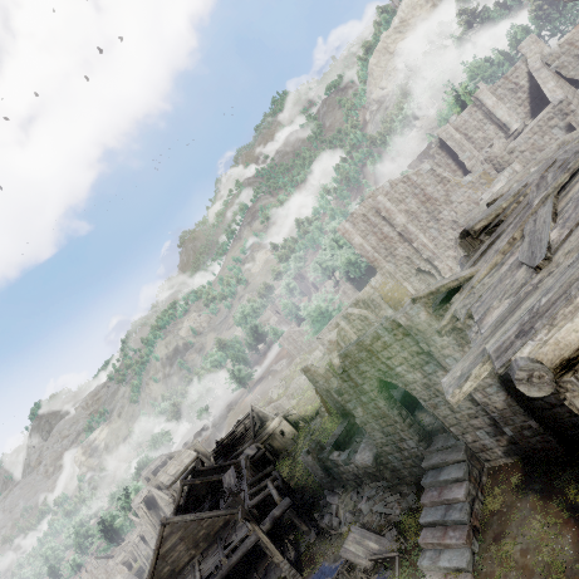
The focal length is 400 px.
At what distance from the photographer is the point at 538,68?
29.9 metres

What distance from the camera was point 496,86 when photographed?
35913 millimetres

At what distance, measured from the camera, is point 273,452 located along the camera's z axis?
168 feet

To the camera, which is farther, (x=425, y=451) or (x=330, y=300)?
(x=330, y=300)

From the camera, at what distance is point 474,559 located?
16.6 m

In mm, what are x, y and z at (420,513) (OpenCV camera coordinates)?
(5935, 10218, 20726)

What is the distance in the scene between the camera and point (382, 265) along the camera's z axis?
4080cm

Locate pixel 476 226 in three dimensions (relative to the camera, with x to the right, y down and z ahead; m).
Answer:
(3.48, -1.23, 7.84)

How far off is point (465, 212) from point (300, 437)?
100ft

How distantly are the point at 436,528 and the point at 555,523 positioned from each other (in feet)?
15.3

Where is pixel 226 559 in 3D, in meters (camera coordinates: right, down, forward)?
(-3.96, 16.12, 26.08)

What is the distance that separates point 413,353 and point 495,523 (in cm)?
658

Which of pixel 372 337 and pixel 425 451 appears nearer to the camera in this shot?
pixel 372 337

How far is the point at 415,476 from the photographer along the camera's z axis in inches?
883

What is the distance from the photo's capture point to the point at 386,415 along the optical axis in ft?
69.9

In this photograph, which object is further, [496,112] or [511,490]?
[496,112]

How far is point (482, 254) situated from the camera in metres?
7.23

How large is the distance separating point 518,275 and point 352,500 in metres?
23.8

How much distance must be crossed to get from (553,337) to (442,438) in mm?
18467

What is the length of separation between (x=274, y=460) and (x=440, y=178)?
116ft

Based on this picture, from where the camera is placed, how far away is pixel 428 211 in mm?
35587

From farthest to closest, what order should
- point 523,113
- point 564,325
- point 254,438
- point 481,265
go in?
point 254,438 > point 523,113 > point 481,265 > point 564,325

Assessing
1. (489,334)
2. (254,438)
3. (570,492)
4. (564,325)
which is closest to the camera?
(564,325)
